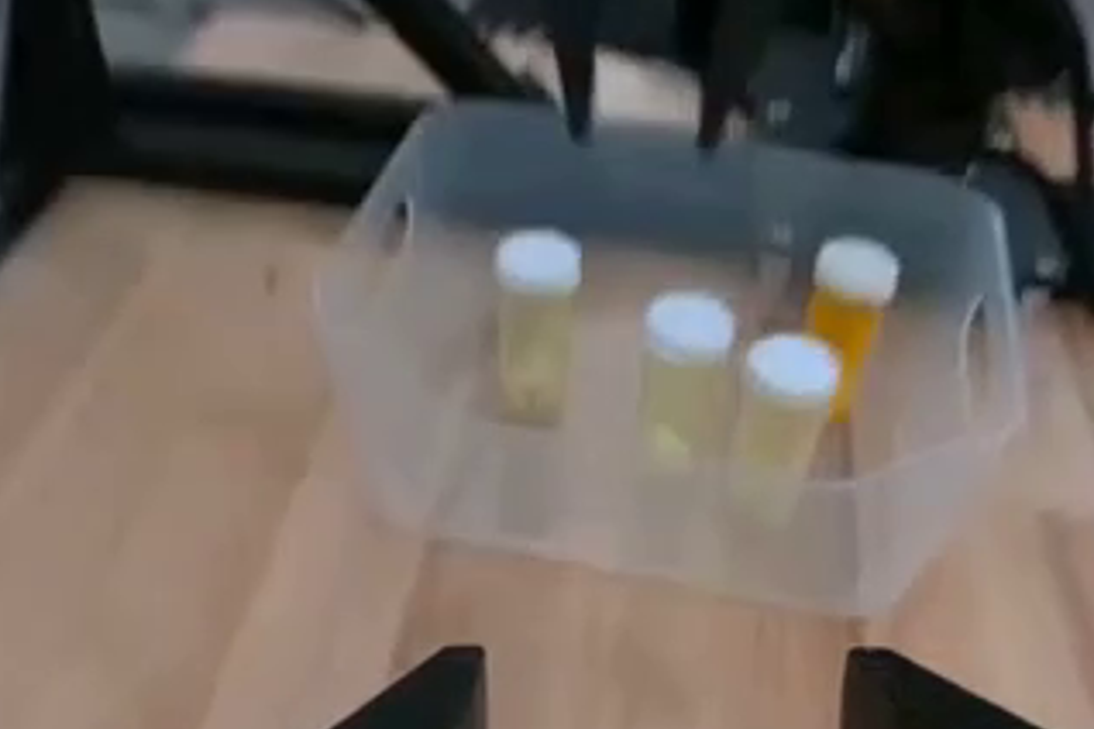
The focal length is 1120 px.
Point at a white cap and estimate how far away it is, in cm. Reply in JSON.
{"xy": [861, 269], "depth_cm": 36.1}
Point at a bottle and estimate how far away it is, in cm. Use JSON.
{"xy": [538, 256], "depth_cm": 35.1}
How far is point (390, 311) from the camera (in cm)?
36.6
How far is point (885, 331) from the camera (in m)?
0.400
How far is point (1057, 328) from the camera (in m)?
0.459
